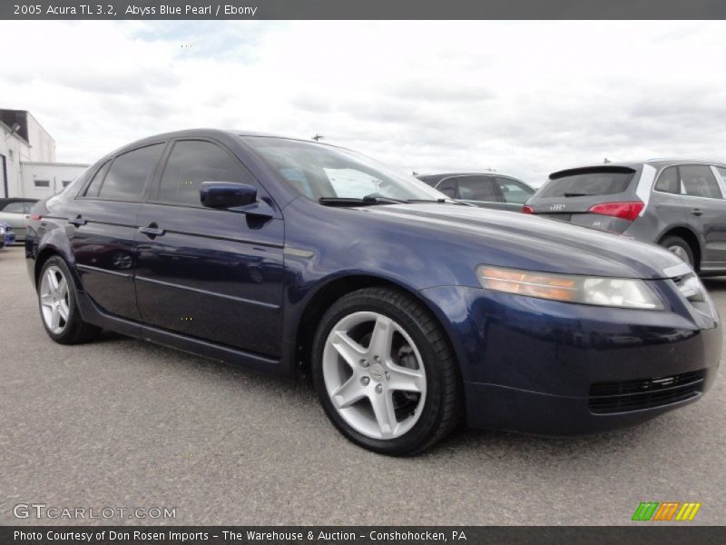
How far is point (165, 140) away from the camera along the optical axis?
363 centimetres

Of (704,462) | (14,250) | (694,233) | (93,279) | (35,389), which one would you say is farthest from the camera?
(14,250)

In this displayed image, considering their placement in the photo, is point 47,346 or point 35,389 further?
point 47,346

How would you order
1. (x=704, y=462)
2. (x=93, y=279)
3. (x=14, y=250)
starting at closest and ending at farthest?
(x=704, y=462) < (x=93, y=279) < (x=14, y=250)

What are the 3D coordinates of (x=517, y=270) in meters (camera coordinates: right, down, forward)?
(0.59, -0.01, 2.14)

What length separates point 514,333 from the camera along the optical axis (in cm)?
208

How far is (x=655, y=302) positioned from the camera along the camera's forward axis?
86.1 inches

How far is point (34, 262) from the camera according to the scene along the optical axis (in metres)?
4.45

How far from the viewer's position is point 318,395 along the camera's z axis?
263 cm

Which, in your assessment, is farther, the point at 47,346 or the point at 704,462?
the point at 47,346

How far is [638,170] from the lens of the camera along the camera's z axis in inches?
230

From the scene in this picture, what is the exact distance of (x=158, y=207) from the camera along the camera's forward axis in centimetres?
339

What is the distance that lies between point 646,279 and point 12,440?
9.11 feet

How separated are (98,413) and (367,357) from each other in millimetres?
1428

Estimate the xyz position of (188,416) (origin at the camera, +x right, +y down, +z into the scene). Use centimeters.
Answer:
(-87, 71, 281)

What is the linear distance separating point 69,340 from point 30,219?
119cm

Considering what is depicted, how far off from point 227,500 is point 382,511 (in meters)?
0.56

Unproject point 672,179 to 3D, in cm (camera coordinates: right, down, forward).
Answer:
(335, -101, 615)

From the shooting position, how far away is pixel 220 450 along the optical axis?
244 cm

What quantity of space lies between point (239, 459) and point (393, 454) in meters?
0.64

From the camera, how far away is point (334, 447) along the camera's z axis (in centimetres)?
247

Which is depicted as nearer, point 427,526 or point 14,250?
point 427,526

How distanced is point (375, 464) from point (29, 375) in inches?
92.9
